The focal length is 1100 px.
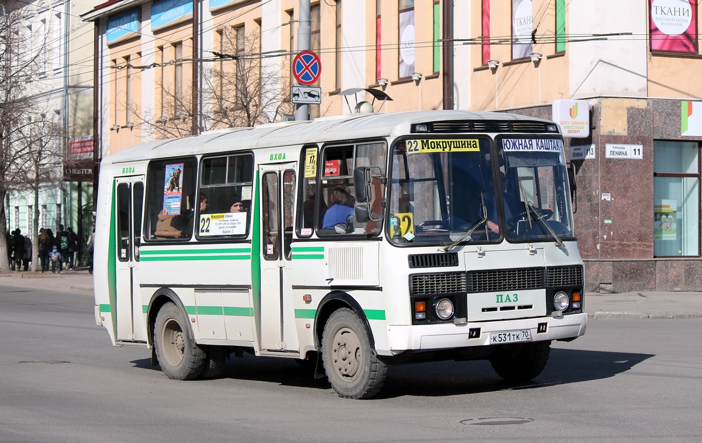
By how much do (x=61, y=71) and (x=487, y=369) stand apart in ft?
140

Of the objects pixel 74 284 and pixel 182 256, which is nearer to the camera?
pixel 182 256

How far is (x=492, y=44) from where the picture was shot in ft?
88.9

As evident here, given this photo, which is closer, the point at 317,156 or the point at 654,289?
the point at 317,156

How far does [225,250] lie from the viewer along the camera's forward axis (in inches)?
454

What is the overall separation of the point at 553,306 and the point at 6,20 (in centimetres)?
3575

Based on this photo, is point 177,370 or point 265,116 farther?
point 265,116

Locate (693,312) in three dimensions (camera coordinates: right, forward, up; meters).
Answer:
(6.11, 19.69, -1.62)

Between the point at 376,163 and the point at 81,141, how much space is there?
133 feet

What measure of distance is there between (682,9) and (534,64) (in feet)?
11.6

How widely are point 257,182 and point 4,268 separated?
3210 cm

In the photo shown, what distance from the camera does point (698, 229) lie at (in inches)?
1030

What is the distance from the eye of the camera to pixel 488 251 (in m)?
9.76

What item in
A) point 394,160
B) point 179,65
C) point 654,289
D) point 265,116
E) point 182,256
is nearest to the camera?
point 394,160

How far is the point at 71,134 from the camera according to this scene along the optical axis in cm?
4959

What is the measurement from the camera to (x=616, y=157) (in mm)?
24578

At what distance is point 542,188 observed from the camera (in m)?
10.4

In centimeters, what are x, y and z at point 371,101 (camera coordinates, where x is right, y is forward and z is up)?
(58, 3178, 346)

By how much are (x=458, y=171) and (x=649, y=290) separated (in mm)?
16079

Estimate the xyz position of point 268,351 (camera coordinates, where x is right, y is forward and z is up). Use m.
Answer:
(-0.83, 11.17, -1.32)

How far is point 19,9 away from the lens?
43406 millimetres

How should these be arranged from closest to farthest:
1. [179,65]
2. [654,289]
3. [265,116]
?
[654,289], [265,116], [179,65]

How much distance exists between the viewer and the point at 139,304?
42.3ft
